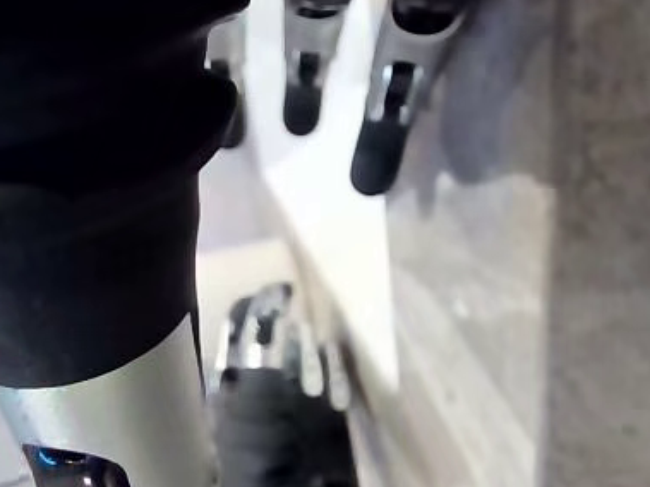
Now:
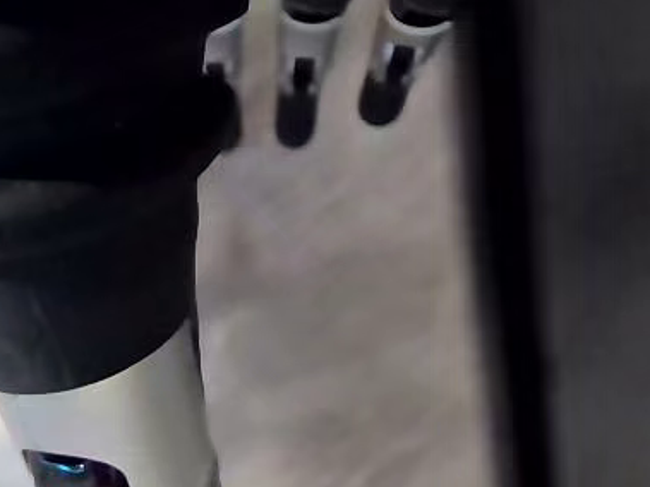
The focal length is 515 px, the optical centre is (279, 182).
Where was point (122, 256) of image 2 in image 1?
on the gripper
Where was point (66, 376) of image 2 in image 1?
on the gripper
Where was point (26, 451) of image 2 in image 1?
on the gripper
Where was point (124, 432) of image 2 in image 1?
on the gripper
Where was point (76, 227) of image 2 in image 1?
on the gripper
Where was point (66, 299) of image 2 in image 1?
on the gripper
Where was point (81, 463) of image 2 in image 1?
on the gripper
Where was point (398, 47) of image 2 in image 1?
on the gripper
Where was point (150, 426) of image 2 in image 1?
on the gripper
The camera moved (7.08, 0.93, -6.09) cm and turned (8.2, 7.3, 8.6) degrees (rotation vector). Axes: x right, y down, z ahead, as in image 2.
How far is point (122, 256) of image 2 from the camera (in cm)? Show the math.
In image 1: it moves with the camera, so can't triangulate
Depth ~ 7.1 cm
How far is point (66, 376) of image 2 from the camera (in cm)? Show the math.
In image 1: it moves with the camera, so can't triangulate
Depth ~ 7.8 cm
